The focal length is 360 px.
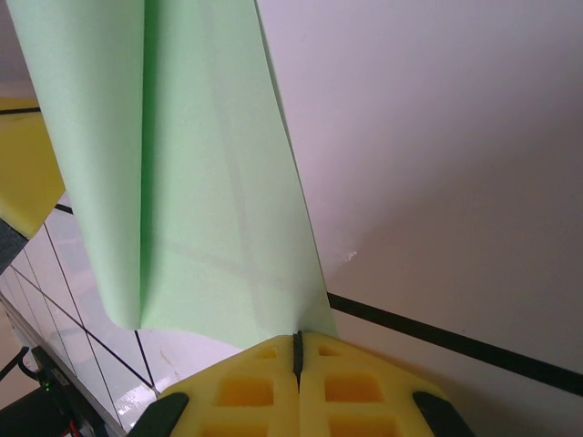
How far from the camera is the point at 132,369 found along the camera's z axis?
8.53 inches

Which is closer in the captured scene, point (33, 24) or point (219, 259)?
point (33, 24)

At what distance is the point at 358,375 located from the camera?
70mm

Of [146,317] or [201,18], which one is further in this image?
[146,317]

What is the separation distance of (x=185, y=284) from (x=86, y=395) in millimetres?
331

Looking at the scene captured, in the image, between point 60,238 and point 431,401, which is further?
point 60,238

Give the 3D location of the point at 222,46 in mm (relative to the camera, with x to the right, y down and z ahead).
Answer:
(-15, -38, 77)

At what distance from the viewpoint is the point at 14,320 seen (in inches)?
22.64

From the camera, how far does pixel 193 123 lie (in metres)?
0.092

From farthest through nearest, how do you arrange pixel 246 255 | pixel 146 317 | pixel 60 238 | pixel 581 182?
pixel 60 238
pixel 146 317
pixel 246 255
pixel 581 182

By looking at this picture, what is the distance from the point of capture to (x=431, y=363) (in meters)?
0.070

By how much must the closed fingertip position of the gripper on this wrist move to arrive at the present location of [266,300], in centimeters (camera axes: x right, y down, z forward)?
(-0.9, -1.3, 0.6)

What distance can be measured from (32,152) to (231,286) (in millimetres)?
75

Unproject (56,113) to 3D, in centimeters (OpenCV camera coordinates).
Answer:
(-5.6, -2.6, 8.5)

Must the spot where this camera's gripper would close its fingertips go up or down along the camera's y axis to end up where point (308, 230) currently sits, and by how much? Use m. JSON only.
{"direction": "up", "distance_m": 0.033}

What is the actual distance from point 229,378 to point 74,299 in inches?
9.12

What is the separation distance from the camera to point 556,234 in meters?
0.049

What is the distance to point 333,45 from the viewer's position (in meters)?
0.060

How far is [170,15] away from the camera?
82 millimetres

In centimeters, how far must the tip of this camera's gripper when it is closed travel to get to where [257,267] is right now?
2.5

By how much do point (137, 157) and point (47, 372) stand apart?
0.464 metres

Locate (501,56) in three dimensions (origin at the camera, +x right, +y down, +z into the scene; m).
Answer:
(0.027, -0.021, 0.046)

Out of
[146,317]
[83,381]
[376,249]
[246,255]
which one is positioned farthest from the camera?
[83,381]

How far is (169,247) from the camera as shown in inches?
4.88

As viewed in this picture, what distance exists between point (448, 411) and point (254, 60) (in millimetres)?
73

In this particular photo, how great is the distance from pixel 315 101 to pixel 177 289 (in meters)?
0.093

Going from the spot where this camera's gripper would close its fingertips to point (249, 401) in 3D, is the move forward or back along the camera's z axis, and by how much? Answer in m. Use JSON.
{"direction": "back", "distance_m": 0.020}
